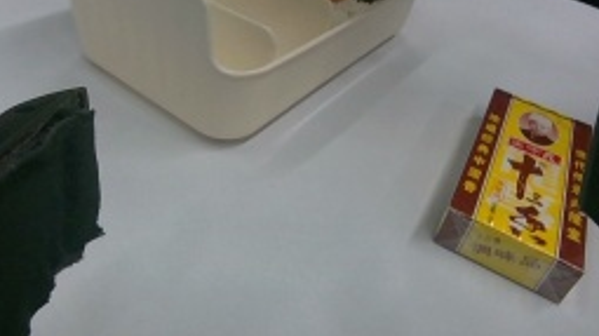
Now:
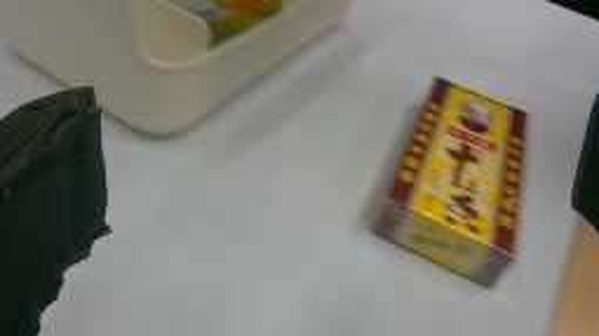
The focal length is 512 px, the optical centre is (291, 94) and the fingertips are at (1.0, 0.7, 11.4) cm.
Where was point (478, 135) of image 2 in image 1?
[540, 147]
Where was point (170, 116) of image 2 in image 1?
[238, 122]
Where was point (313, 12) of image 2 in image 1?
[371, 24]
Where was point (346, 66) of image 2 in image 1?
[404, 77]
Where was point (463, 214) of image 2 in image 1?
[529, 226]
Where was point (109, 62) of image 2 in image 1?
[180, 70]
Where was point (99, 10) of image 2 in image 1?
[177, 20]
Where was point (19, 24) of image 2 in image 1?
[95, 34]
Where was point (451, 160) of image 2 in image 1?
[515, 171]
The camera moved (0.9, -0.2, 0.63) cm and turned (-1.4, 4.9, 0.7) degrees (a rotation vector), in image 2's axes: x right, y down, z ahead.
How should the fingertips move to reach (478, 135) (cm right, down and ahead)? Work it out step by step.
Match in image 1: (540, 147)
Lens distortion: small, but the shift is too small to rely on once the turn is undone
Depth by eye ≈ 27.4 cm
Right of the camera = (x − centre x) × depth / focal length = (478 − 291) × 27.4 / 512 = 10.0 cm
Down from the camera = (y − centre y) × depth / focal length = (135 − 94) × 27.4 / 512 = 2.2 cm
Offset = (right, down, depth) − fingertips = (10.0, 2.2, 27.4) − (1.0, 0.7, 11.4) = (9.0, 1.5, 16.0) cm
Would the fingertips close on that exact spot? no
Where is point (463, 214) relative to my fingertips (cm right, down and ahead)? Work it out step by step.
Match in image 1: (529, 226)
Lens distortion: small
With the camera's turn undone = (529, 226) rotated by (1.4, -4.9, -0.7) degrees = (478, 206)
Disparity in x = 478 − 463 = 15 px
Pixels from centre = 478 − 291 = 187 px
Depth = (focal length × move right − pixels from centre × move ahead) / disparity = (512 × 0.9 − 187 × 0.63) / 15 = (460.8 − 117.81) / 15 = 342.99 / 15 = 22.9 cm
Right of the camera = (x − centre x) × depth / focal length = (463 − 291) × 22.9 / 512 = 7.7 cm
Down from the camera = (y − centre y) × depth / focal length = (214 − 94) × 22.9 / 512 = 5.4 cm
Offset = (right, down, depth) − fingertips = (7.7, 5.4, 22.9) − (1.0, 0.7, 11.4) = (6.7, 4.7, 11.5) cm
Would the fingertips close on that exact spot? no
